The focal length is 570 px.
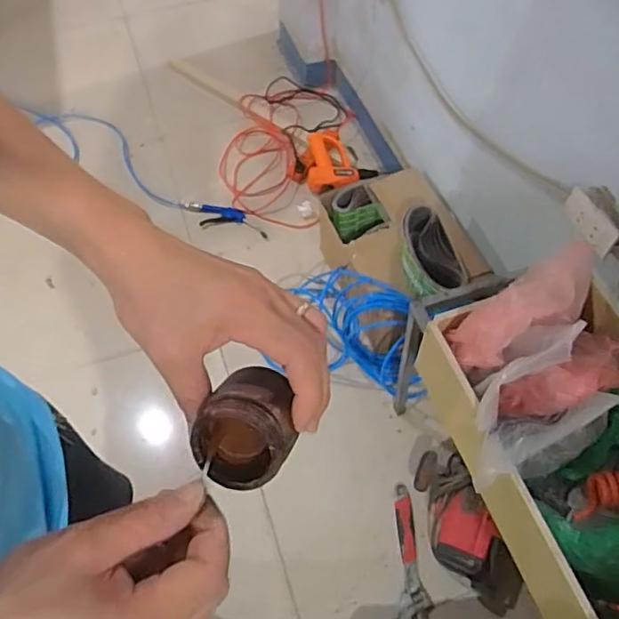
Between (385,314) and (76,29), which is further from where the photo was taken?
(76,29)

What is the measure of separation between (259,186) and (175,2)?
48.53 inches

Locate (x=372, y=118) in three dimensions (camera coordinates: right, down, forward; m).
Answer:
(0.192, -0.585, 1.762)

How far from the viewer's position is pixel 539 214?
123.6cm

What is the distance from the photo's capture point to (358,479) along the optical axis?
4.412ft

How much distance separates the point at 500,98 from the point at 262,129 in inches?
35.25

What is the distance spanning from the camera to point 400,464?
132.9 centimetres

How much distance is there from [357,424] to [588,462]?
26.40 inches

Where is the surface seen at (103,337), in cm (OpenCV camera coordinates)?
(-56.0, 7.6, 156.5)

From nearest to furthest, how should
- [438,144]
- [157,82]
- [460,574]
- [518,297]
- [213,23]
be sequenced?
[518,297] → [460,574] → [438,144] → [157,82] → [213,23]

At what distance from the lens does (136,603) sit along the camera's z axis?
25.3 centimetres

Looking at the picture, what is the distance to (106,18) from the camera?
2346 mm

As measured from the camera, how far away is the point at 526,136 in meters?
1.224

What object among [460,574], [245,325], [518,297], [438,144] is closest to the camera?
[245,325]

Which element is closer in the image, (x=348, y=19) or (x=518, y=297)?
(x=518, y=297)

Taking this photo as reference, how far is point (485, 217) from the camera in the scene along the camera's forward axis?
1401 millimetres

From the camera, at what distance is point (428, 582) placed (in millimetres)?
1175

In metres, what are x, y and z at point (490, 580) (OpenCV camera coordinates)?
(0.360, 0.538, 1.143)

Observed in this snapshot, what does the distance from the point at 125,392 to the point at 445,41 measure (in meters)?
1.168

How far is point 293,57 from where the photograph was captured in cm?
209.0

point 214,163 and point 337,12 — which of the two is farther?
point 214,163

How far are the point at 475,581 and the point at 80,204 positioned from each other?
3.685 ft

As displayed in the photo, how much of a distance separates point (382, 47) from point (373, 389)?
3.053ft
